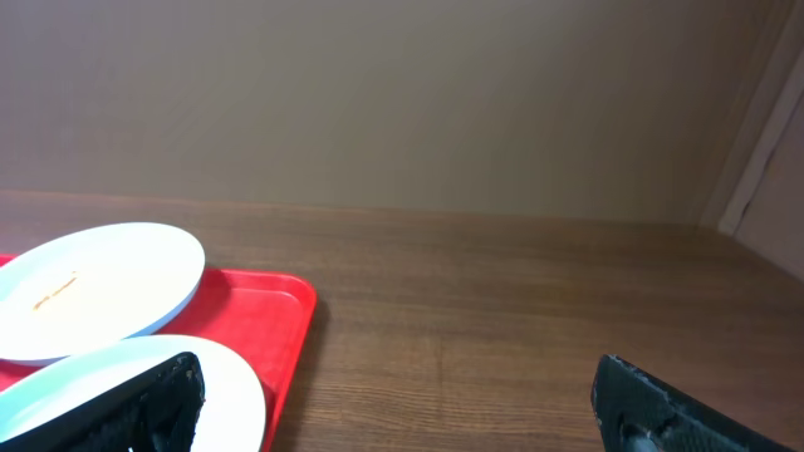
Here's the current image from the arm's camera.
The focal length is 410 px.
Would a 140 mm advance of the gripper push its fingertips past the spot where they're even with the red tray at (249, 308)?
Answer:
No
Moving the plate at (70, 382) horizontally to reach the red tray at (249, 308): right or left?
Answer:
right
Advancing 60 mm: do the gripper fingertips pass the plate at (70, 382)?
Answer:
No
In which vertical direction, as seen in the image, should the gripper move to get closer to the plate at (70, 382)?
Answer:
down
Moving the plate at (70, 382) toward the red tray at (249, 308): up or down, as seen in the picture?
Answer:
up
